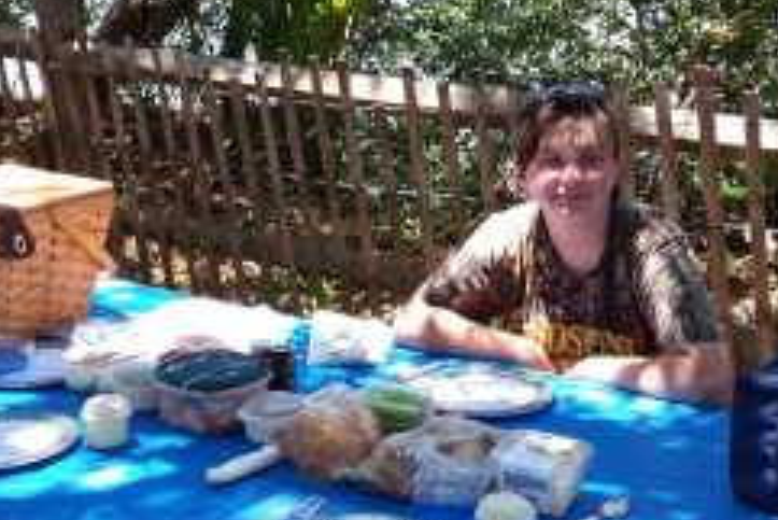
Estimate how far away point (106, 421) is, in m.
2.285
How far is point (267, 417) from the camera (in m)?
2.299
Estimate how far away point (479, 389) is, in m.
2.467
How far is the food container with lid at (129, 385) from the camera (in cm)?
246.7
